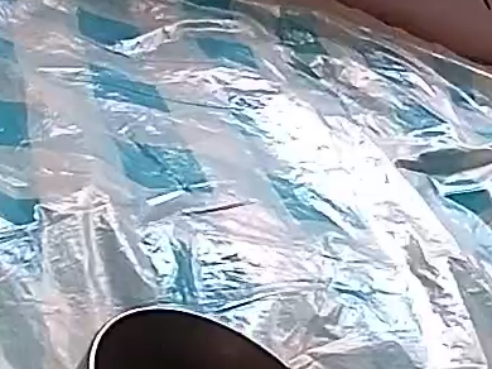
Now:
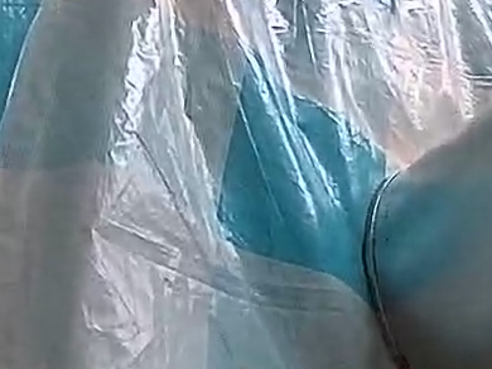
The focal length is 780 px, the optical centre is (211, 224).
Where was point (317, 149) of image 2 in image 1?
out of view
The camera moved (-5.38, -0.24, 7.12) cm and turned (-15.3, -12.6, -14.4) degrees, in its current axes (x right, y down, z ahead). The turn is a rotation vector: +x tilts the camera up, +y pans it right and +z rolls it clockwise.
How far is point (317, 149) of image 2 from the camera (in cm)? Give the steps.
Match in image 1: out of view, so can't triangulate
Depth ≈ 20.0 cm
